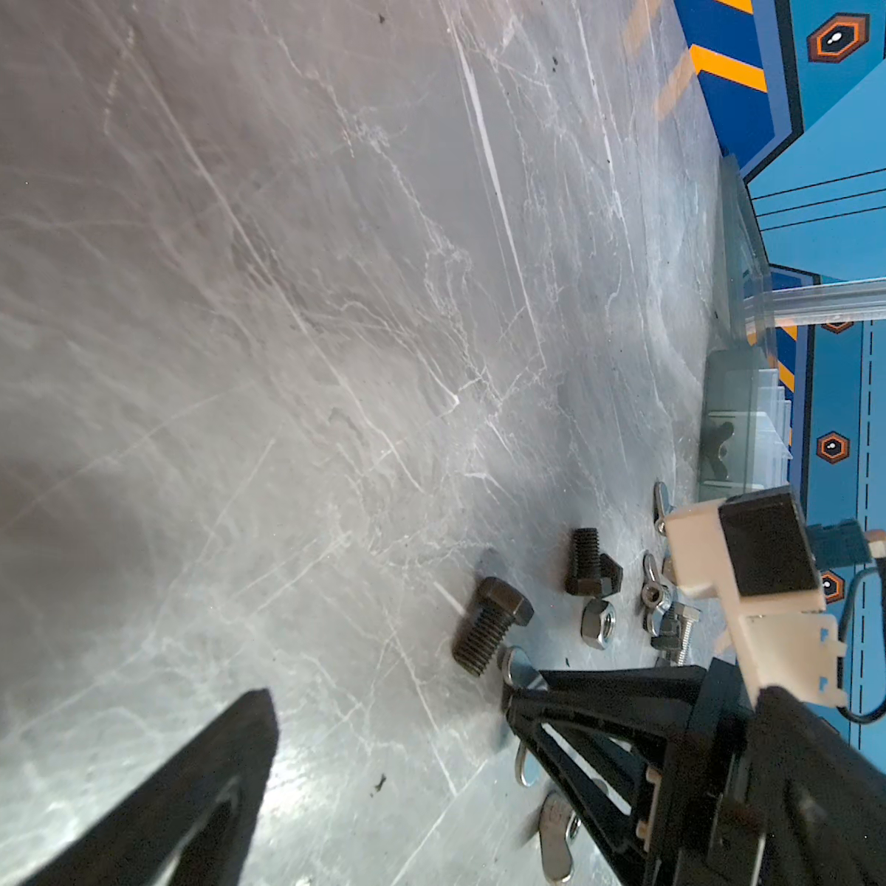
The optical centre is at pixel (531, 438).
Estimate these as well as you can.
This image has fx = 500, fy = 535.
In millimetres, what are the coordinates of the black screw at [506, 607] in a camera-aligned frame (x right, y down, z forward) whose origin is the gripper's fingertip point?
(-3, 14, 105)
hey, could you tell me where the silver nut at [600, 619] is compared to the gripper's fingertips? i'd like x, y, z in millimetres, with the camera's axes being x right, y down, z forward.
(50, 51, 197)
